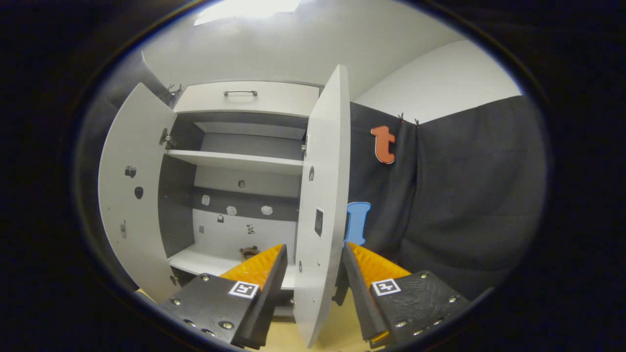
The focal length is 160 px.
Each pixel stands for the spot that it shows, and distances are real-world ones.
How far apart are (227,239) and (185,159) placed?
43.5cm

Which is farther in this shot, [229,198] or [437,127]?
[437,127]

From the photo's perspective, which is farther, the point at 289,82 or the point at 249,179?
the point at 249,179

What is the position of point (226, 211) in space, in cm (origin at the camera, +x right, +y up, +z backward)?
(-38.8, -16.0, -61.2)

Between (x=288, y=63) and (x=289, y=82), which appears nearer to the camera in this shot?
(x=289, y=82)

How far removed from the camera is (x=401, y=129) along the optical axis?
94.2cm

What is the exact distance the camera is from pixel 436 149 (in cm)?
75.8

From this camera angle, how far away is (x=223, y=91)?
39.2 centimetres

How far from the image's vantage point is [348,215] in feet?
2.774

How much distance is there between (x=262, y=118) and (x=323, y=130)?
0.312 metres

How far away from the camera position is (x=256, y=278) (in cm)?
8.2

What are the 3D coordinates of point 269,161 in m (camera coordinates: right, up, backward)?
(-0.125, 0.058, -0.425)

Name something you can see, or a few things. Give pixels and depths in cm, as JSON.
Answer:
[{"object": "metal handle", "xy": [240, 92], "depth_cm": 39.8}]

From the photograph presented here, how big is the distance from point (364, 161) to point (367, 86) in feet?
6.499

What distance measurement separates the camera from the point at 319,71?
5.349ft

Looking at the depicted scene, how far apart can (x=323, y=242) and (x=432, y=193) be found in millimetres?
902

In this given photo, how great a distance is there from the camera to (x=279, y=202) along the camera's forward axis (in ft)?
2.204

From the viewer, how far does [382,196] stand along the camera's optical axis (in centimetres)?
88.6
